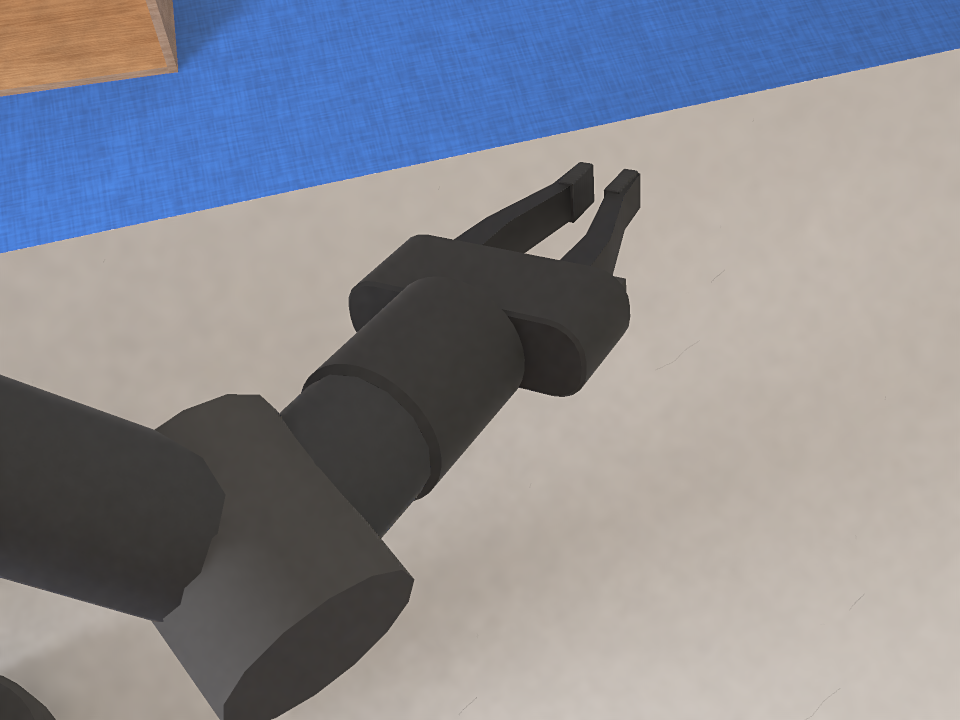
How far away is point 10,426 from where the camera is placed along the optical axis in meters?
0.360

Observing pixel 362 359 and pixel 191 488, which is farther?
pixel 362 359

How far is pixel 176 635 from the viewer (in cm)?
39.0

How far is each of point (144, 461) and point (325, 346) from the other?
1.255ft

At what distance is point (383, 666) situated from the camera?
0.665 metres

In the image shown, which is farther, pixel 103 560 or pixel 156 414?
pixel 156 414

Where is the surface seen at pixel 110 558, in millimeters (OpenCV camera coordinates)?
(-110, 59, 372)

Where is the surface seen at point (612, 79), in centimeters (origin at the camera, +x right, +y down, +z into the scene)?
(20.6, -43.5, 194.2)

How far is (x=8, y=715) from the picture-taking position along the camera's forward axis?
61.9 centimetres

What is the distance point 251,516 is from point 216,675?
49 mm

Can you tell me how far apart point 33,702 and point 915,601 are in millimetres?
465

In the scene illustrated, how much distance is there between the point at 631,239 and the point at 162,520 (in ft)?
1.573

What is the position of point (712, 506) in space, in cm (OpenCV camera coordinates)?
(13.2, 8.3, 70.8)

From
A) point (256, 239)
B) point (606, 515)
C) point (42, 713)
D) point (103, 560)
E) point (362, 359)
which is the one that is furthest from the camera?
point (256, 239)

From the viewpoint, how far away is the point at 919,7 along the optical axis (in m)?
2.011

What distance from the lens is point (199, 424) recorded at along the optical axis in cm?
40.3

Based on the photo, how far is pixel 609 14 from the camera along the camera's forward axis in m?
2.009

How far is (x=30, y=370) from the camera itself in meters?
0.754

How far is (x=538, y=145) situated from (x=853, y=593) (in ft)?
1.154

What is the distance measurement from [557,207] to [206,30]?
5.039ft

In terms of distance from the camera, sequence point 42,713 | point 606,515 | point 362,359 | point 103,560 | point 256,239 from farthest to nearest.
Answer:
point 256,239 > point 606,515 > point 42,713 > point 362,359 > point 103,560

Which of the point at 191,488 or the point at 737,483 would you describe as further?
the point at 737,483

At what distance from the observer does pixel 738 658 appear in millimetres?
666
